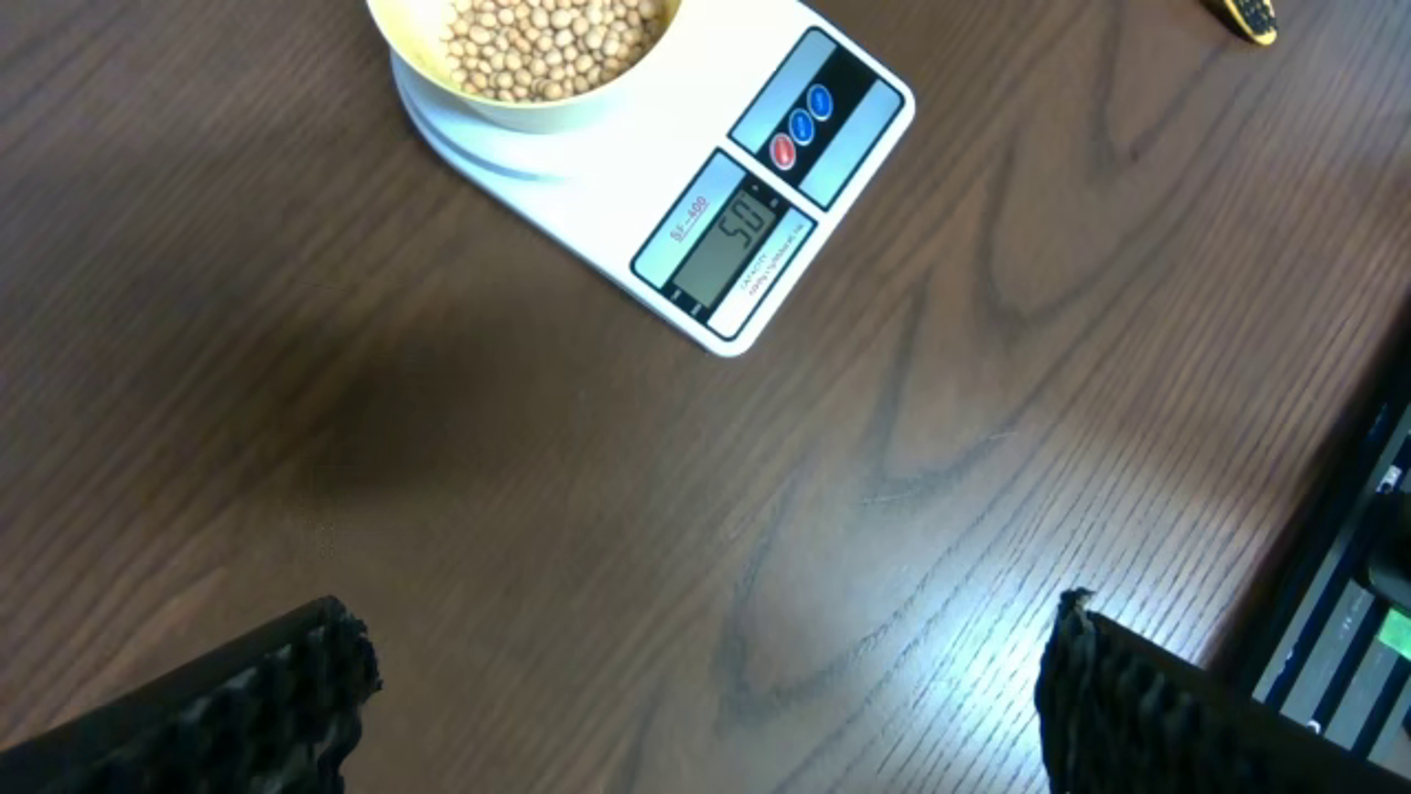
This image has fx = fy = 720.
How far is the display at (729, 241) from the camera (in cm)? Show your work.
Real size ≈ 5.1 cm
Edge pixels: (691, 294), (759, 202)
Size in the image = √((759 - 691)² + (294 - 202)²) = 114 px
Distance from the camera = focal length · real size / size in the image = 720 · 5.1 / 114 = 32.2 cm
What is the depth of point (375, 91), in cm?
33.3
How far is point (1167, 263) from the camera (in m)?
0.337
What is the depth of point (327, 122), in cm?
33.0
